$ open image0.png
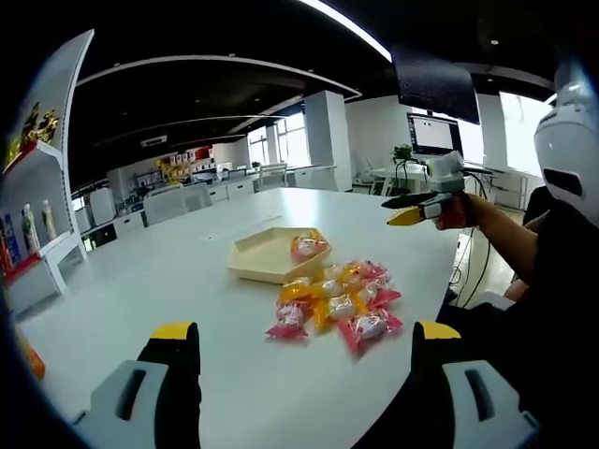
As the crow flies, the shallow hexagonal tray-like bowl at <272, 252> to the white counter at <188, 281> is 19.7 cm.
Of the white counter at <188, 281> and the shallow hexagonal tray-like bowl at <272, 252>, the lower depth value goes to the white counter.
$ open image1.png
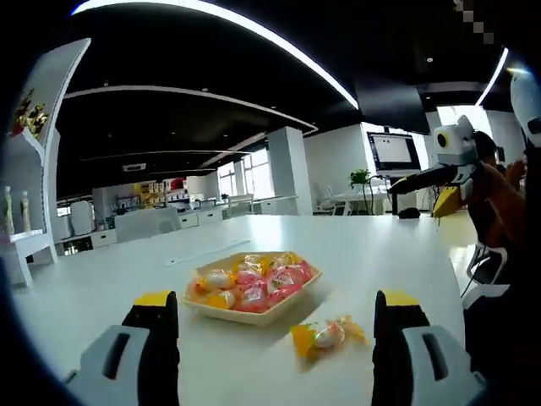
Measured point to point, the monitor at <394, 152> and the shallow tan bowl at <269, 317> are 98.1 cm apart.
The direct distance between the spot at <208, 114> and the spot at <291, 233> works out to 357.6 cm.
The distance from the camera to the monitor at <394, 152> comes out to 78.1 cm.
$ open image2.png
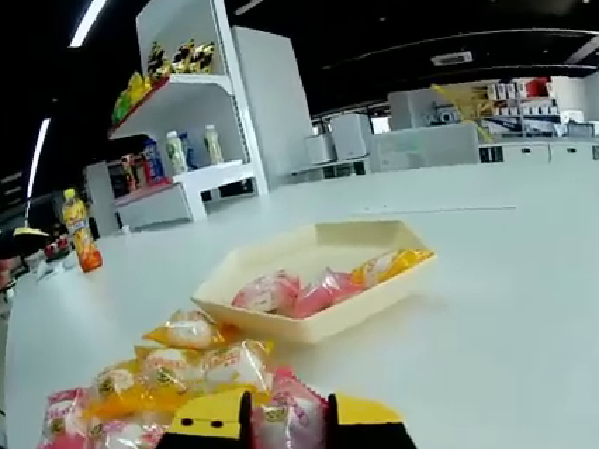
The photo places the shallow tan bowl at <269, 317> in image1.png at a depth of 17.1 cm.
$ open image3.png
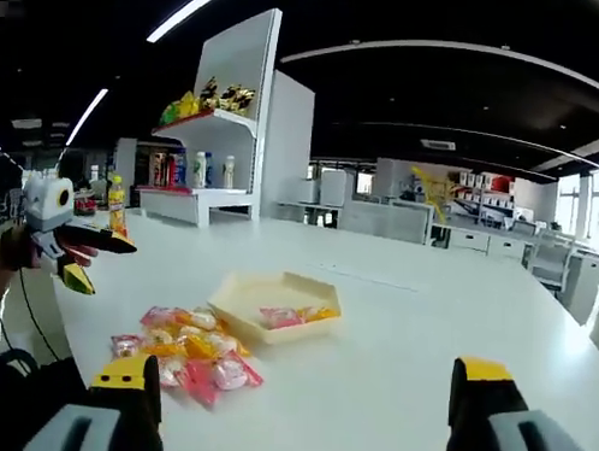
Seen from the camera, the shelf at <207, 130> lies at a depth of 129.0 cm.
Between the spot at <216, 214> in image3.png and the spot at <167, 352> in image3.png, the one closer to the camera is the spot at <167, 352> in image3.png.
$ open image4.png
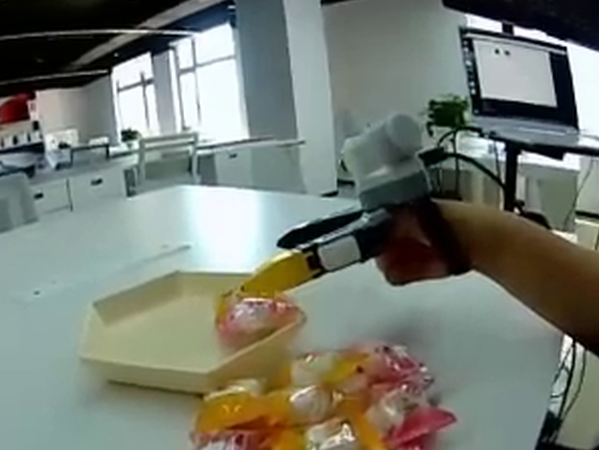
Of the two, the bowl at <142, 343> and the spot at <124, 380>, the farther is the bowl at <142, 343>.
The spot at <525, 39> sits 89.5 cm from the camera.
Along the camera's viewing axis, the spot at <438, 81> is 441.3 cm out.
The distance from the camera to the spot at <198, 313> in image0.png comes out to 25.2 cm.
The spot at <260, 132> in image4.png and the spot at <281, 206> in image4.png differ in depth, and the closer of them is the spot at <281, 206> in image4.png.
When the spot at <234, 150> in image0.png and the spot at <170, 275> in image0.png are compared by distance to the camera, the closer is the spot at <170, 275> in image0.png.
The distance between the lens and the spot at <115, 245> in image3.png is 31.7 cm.
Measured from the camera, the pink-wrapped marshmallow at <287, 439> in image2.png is 7.8 cm away.
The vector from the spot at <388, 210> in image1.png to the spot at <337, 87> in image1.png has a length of 289.2 cm.
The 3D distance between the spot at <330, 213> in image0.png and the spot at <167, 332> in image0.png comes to 63.2 cm.
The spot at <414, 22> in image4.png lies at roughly 442.3 cm from the camera.
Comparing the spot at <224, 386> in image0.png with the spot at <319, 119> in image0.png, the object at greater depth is the spot at <319, 119> in image0.png.
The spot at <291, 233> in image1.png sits 61.5 cm from the camera.
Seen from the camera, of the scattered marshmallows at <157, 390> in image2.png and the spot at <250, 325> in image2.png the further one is the spot at <250, 325> in image2.png.
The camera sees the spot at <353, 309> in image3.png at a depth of 42.7 cm.
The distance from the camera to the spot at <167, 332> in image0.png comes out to 6.9 cm.
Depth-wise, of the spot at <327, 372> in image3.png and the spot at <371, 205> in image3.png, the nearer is the spot at <327, 372> in image3.png.
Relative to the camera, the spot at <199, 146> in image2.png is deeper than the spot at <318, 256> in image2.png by 88.7 cm.
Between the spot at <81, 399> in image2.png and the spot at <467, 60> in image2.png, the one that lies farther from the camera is the spot at <467, 60> in image2.png.
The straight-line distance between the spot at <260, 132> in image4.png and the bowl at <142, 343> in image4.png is 422.9 cm.
